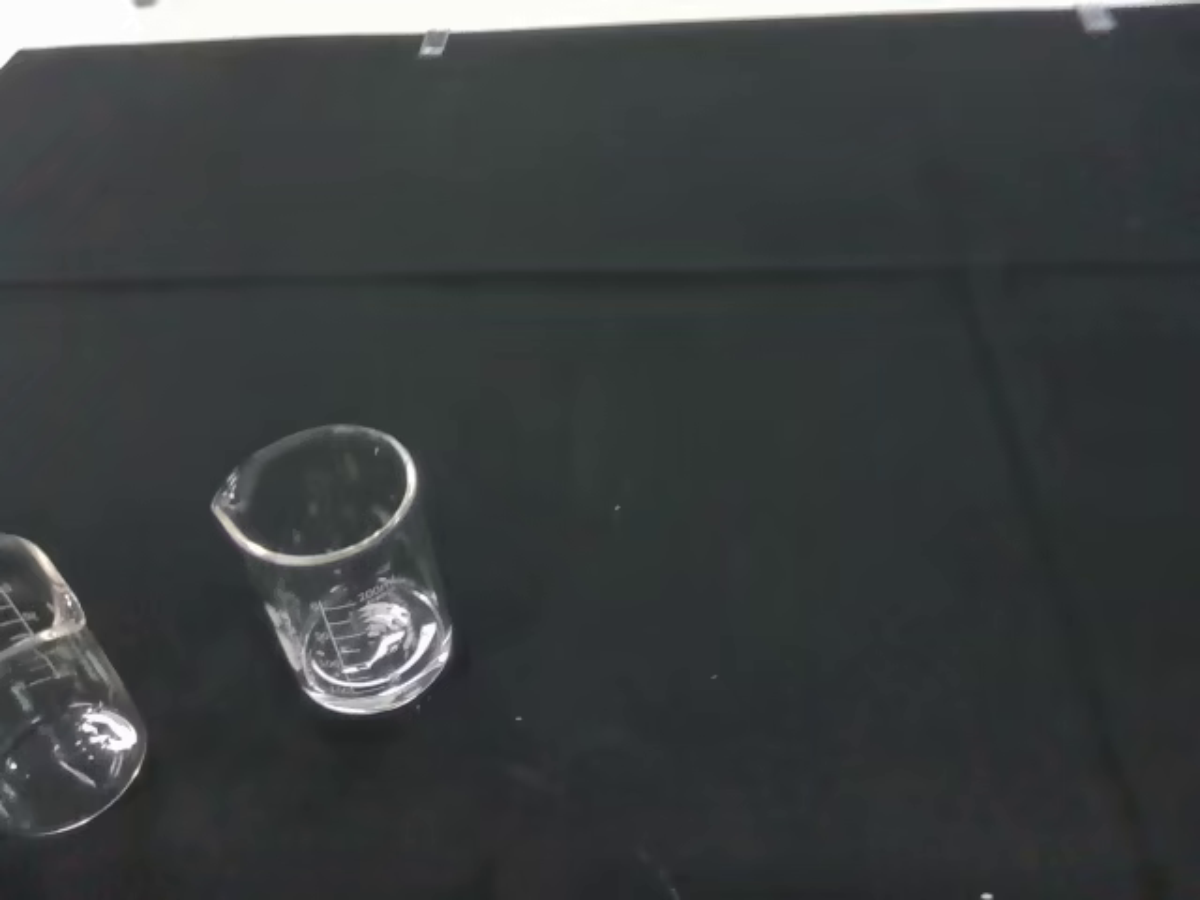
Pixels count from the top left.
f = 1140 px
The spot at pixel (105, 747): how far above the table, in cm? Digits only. 1.9
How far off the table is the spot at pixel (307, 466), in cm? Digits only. 8.3
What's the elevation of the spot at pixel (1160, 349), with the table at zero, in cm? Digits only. 0.0
